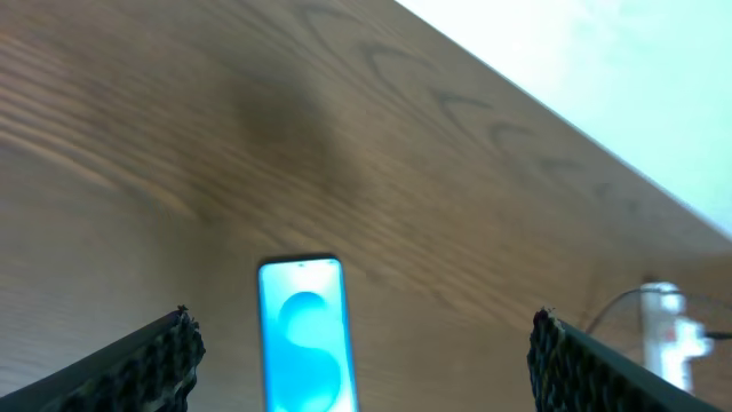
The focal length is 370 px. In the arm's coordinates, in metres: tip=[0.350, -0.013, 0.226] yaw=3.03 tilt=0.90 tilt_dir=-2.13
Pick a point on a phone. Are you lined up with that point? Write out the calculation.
Phone: at (309, 367)
Spot straight below the gripper: (222, 330)
Error right in the image ≈ 0.071 m
Error up in the image ≈ -0.028 m
Image right, in the arm's axes = (cos(yaw), sin(yaw)) = (cos(3.03), sin(3.03)) = (-0.994, 0.111)
Image up, in the arm's axes = (-sin(yaw), cos(yaw)) = (-0.111, -0.994)
Move = error right × image right + error up × image up = 0.071 × (-0.994, 0.111) + (-0.028) × (-0.111, -0.994) = (-0.067, 0.036) m
Target = tip + move = (0.350, -0.013) + (-0.067, 0.036) = (0.283, 0.023) m
Length of the move = √((-0.067)² + 0.036²) = 0.076 m
Lined up (within 0.02 m)? 0.076 ≥ 0.02, so no
